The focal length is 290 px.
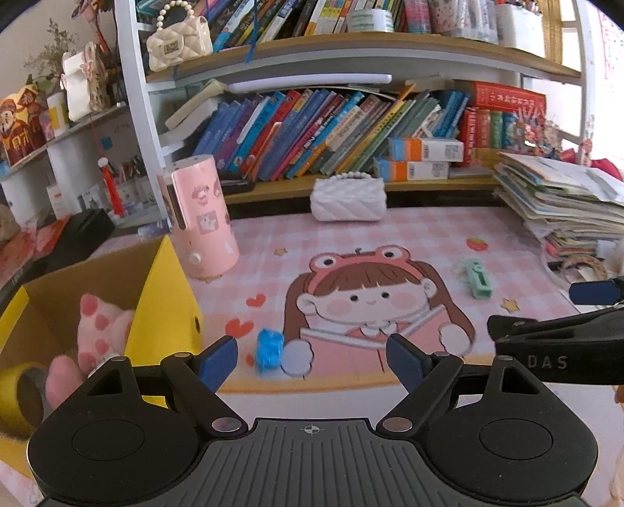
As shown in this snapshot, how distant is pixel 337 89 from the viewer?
1.630 ft

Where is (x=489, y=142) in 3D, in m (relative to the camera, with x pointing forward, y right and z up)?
(0.563, 0.426, 0.308)

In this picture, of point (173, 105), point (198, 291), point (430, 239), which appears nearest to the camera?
point (198, 291)

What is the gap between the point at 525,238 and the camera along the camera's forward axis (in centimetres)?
40.0

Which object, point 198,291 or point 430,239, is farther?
point 430,239

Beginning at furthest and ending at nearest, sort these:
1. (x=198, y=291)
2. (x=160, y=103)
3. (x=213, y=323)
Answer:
(x=160, y=103), (x=198, y=291), (x=213, y=323)

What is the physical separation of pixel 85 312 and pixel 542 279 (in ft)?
1.868

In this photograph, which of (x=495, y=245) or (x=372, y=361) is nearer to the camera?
(x=372, y=361)

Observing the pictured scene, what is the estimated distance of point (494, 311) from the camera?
289 mm

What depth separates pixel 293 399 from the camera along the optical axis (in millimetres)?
239

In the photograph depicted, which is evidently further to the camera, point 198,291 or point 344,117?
point 344,117

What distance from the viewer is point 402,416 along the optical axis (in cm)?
6.3

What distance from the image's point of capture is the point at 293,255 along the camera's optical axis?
1.414ft

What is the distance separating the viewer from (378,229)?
46.9 centimetres

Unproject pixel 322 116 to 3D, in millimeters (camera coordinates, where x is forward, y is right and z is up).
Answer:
(520, 17, 303)

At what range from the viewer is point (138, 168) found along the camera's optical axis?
0.678 metres

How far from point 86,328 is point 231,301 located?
185 mm

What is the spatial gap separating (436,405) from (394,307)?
261mm

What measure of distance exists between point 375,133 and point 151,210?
0.585 m

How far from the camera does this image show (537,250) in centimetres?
37.0

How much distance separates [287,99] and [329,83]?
0.091 metres

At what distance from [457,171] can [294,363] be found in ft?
1.668

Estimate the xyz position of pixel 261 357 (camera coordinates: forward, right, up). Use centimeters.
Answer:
(24.0, -4.5, -7.6)
